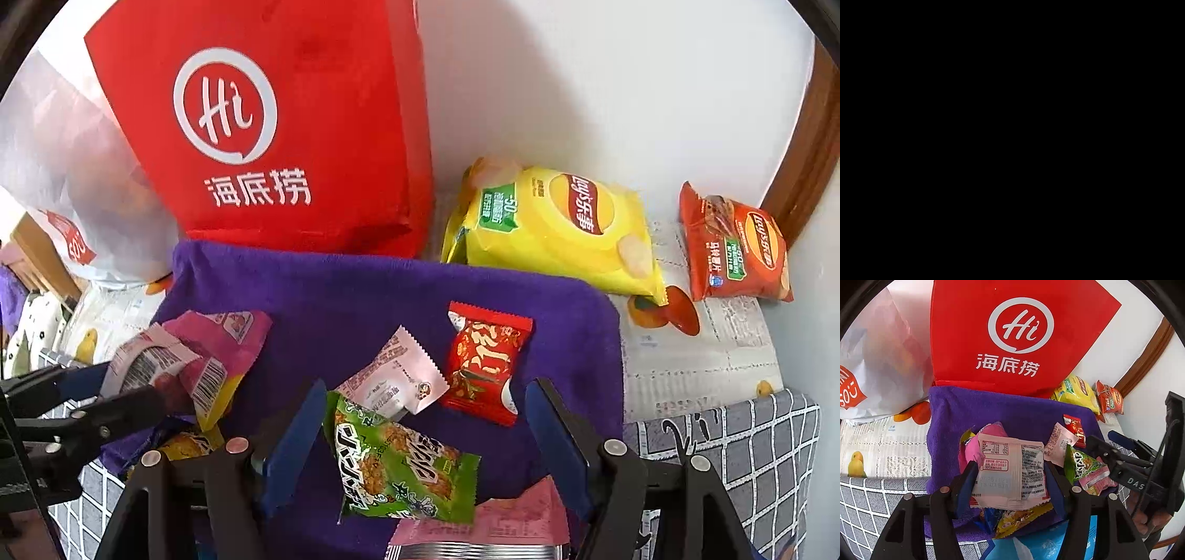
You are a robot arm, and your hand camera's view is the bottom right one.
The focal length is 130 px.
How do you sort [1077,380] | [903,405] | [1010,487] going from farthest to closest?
[1077,380] → [903,405] → [1010,487]

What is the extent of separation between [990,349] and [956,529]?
0.222m

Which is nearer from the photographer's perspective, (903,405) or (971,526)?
(971,526)

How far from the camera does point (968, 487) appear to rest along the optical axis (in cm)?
8.0

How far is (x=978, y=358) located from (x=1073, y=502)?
0.190 meters

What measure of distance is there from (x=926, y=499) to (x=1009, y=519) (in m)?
0.084

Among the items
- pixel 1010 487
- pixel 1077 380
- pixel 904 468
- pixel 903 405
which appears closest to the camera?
pixel 1010 487

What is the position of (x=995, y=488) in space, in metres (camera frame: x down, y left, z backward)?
(0.045, 0.011, -0.094)

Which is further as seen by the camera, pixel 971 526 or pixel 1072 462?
pixel 1072 462

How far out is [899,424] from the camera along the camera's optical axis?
0.170 m

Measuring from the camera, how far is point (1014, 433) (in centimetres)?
22.5

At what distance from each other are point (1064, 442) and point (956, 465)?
0.181m

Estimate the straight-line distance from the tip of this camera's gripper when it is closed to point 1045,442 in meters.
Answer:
0.123

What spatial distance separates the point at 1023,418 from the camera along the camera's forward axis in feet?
0.795

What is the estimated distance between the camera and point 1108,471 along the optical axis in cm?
18.7

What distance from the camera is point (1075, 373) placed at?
14.22 inches

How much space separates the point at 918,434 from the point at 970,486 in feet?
0.513

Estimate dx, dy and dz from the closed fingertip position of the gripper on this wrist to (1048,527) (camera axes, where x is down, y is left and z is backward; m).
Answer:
(0.098, -0.053, -0.008)

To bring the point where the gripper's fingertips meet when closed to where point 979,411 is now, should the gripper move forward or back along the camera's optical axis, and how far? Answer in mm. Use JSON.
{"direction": "forward", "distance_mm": 82}

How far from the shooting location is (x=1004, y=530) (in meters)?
0.105

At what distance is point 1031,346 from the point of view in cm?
15.5

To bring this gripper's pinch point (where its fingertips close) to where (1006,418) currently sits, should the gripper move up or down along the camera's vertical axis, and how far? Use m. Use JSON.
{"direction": "up", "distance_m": 0.054}

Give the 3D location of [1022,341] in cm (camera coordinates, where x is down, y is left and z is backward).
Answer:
(-11.7, -1.6, -14.6)

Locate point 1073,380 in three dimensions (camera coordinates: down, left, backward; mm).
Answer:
(-127, -165, -301)

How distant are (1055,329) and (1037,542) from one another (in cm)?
26.6

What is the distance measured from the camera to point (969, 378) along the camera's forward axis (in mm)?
190
